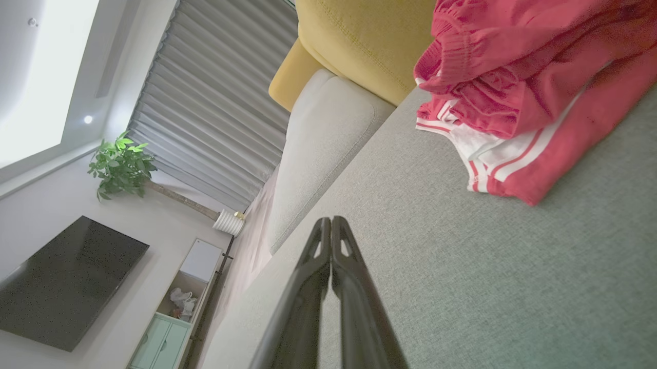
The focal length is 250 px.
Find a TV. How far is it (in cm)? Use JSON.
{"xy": [62, 286], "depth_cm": 199.2}
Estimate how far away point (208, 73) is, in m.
3.39
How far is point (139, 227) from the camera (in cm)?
295.1
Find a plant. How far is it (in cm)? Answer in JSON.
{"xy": [121, 163], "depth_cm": 300.1}
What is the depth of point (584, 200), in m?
0.14
